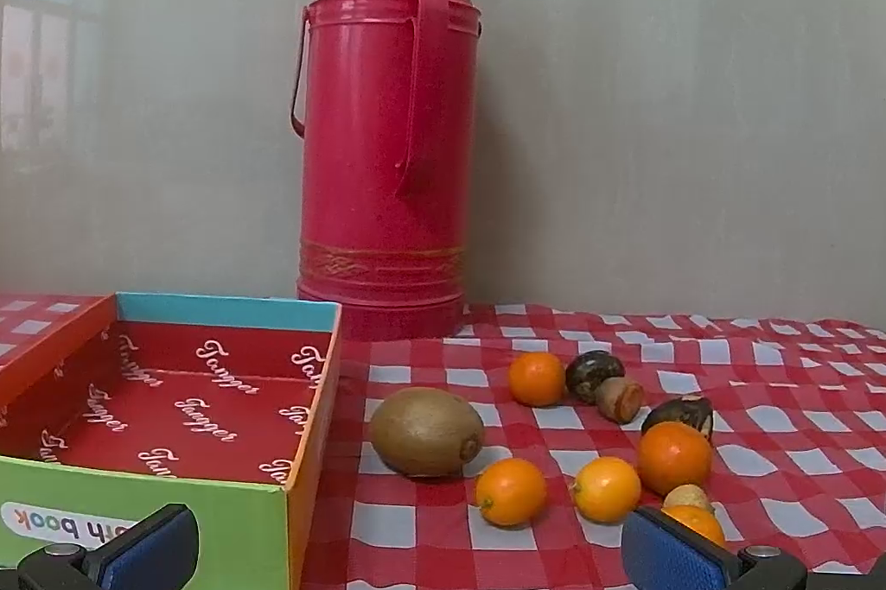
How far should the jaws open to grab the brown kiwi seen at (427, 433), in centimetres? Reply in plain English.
6.1 centimeters wide.

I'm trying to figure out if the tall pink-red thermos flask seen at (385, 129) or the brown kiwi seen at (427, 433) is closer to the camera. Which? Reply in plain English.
The brown kiwi is the nearer one.

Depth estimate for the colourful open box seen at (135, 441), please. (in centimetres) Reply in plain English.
Roughly 35.1 centimeters.

